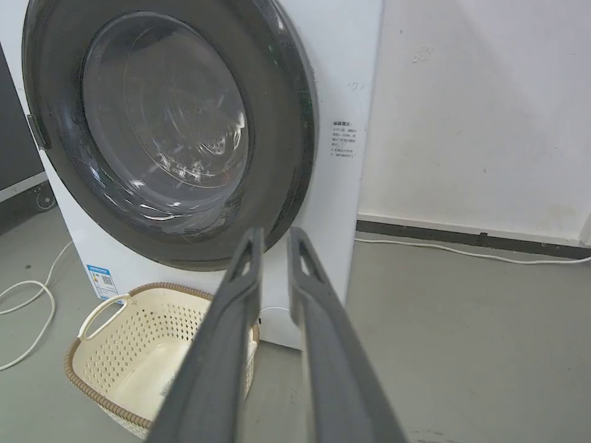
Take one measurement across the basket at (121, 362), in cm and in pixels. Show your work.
Physical span ≈ 25.0 cm
Edges: (100, 407), (160, 283)
Span in pixels = √((160 - 100)² + (407 - 283)²) = 138 px
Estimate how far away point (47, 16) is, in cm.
41.2
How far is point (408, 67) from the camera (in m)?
0.781
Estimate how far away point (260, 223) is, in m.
0.447
